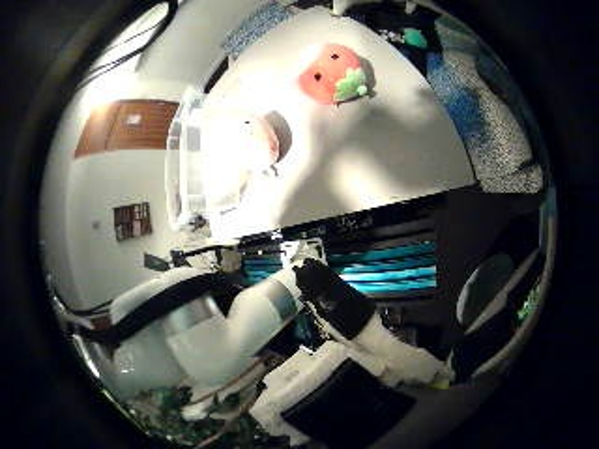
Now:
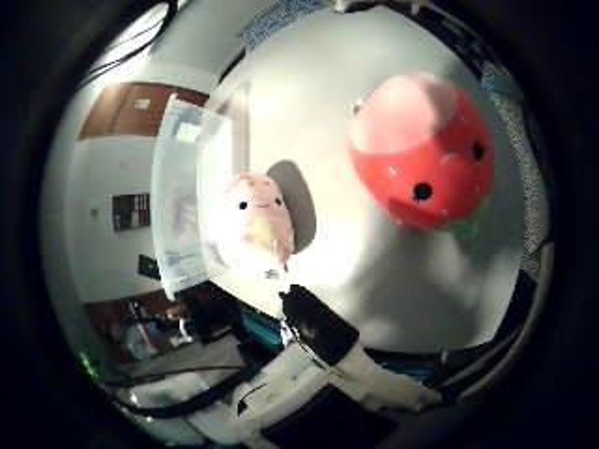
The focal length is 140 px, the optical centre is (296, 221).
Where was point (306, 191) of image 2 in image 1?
[284, 120]
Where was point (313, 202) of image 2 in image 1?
[288, 124]
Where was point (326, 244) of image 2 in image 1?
[299, 141]
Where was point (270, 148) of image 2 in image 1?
[260, 109]
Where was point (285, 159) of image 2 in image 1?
[270, 110]
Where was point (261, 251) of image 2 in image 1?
[258, 139]
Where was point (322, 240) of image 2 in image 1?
[297, 140]
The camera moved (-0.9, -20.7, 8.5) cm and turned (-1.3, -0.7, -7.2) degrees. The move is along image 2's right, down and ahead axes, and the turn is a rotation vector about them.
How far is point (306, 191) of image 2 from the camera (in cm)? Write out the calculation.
In image 1: (284, 120)
Lens distortion: too large to triangulate
Depth ~ 20.3 cm
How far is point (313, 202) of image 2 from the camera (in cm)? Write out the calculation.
In image 1: (288, 124)
Lens distortion: too large to triangulate
Depth ~ 19.7 cm
